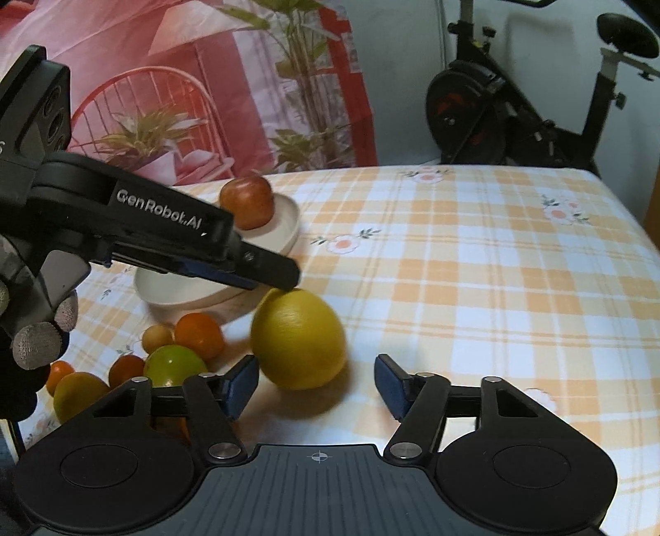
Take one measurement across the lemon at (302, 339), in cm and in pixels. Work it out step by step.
Actual size: about 4.6 cm
Endpoints: (251, 339), (345, 339)
Size in pixels = 345 - 251 = 94 px
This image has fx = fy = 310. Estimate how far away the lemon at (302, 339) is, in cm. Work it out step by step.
Distance from the camera = focal length * actual size / size in pixels = 310 * 4.6 / 94 = 15.2 cm
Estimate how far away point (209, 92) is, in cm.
63.6
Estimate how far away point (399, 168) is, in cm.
39.9
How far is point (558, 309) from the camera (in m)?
0.176
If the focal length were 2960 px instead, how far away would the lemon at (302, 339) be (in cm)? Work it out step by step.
Distance from the camera = focal length * actual size / size in pixels = 2960 * 4.6 / 94 = 144.9 cm
